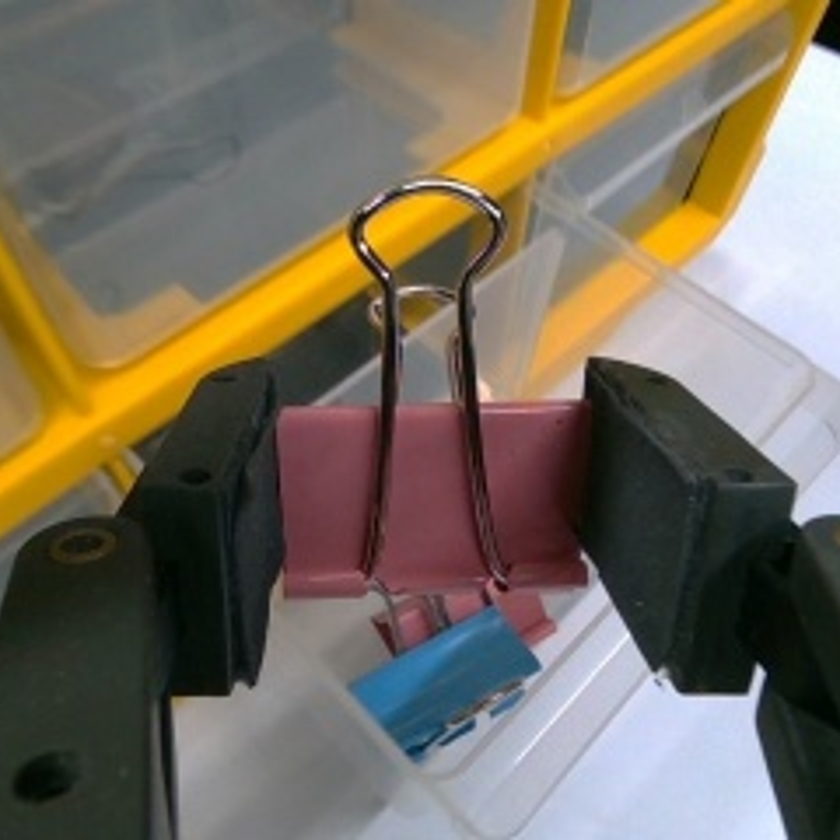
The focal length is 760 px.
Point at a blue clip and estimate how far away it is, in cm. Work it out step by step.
Location: (446, 680)
Edges: (425, 643), (472, 725)
Size in the image = √((472 - 425)² + (725 - 643)²) = 95 px
True size ≈ 2.1 cm
Distance = focal length × true size / size in the image = 760 × 2.1 / 95 = 16.8 cm
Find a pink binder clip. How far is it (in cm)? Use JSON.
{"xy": [435, 491], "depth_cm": 9.4}
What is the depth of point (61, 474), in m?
0.133
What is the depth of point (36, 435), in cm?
12.9
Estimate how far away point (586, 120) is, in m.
0.185
